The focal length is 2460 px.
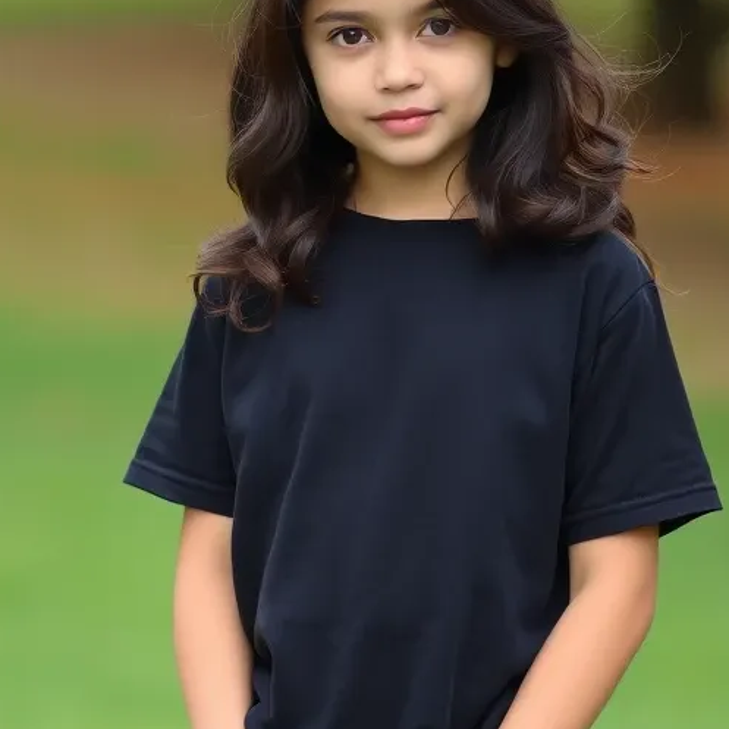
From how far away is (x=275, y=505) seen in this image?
7.76 feet

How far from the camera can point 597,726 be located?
6.91 m

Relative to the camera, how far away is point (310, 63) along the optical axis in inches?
95.3

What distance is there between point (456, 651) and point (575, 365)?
0.29 m

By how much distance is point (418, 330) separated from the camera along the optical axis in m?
2.30

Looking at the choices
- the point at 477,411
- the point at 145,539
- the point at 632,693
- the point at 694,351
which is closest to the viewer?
the point at 477,411

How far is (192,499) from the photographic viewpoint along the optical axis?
8.07 feet

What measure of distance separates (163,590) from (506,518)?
20.3 feet

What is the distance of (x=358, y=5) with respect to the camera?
7.60 feet

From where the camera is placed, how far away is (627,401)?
2.31 meters

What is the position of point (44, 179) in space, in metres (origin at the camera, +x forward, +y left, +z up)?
(17.52, 2.26, 1.30)

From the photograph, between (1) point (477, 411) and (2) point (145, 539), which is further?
(2) point (145, 539)

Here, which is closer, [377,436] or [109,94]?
[377,436]

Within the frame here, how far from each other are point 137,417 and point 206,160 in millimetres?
7735

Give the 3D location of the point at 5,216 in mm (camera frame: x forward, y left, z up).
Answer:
(16221, 2350, 966)

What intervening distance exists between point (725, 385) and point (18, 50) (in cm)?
1388

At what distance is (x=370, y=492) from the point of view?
7.47 ft

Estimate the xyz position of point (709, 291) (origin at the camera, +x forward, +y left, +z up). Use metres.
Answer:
(13.63, -1.90, 0.40)

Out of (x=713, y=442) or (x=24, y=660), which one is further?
(x=713, y=442)

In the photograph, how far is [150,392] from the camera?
447 inches

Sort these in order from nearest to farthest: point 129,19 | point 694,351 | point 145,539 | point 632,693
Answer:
1. point 632,693
2. point 145,539
3. point 694,351
4. point 129,19

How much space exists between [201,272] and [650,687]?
5.13 meters

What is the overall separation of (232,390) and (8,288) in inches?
467
